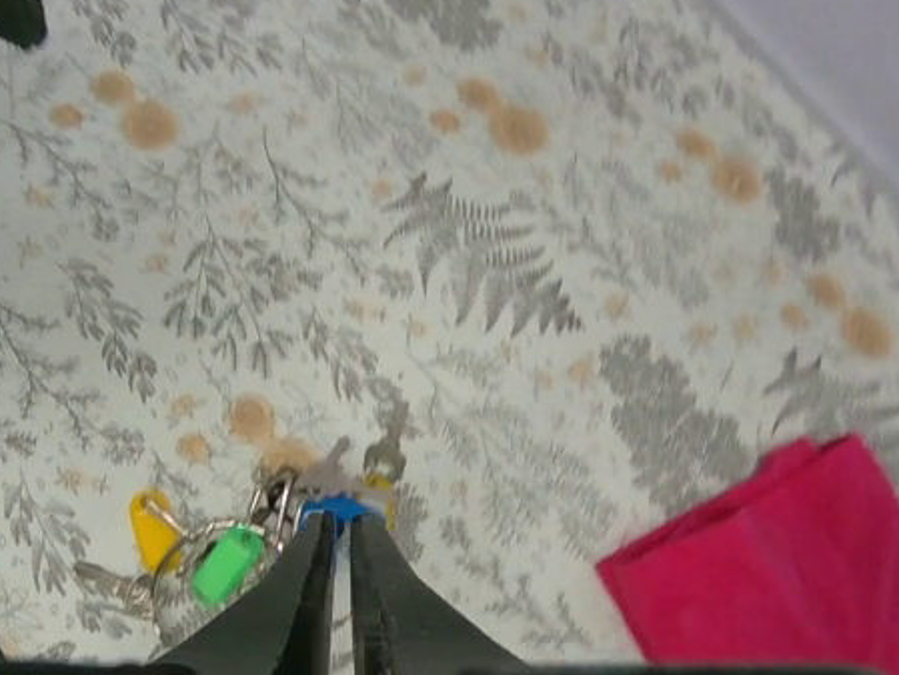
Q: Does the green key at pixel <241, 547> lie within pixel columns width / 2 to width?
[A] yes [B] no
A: B
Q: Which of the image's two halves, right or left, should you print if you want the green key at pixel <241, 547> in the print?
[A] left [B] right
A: A
